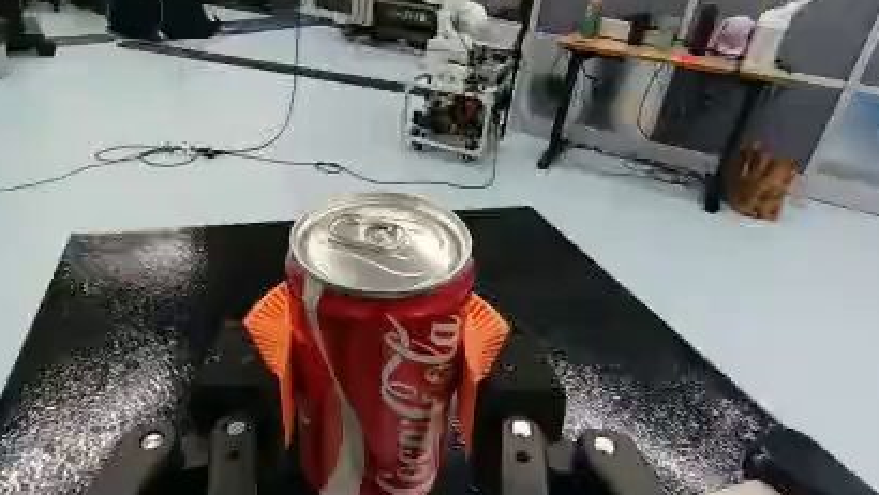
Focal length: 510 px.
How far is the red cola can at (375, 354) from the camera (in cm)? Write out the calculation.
Real size: about 5.1 cm
Edges: (292, 354), (459, 354)
Size in the image = 459 - 292 = 167 px
Depth = focal length * real size / size in the image = 510 * 5.1 / 167 = 15.6 cm
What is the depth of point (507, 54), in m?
3.007
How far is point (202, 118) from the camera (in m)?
3.088
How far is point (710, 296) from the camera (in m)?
1.970
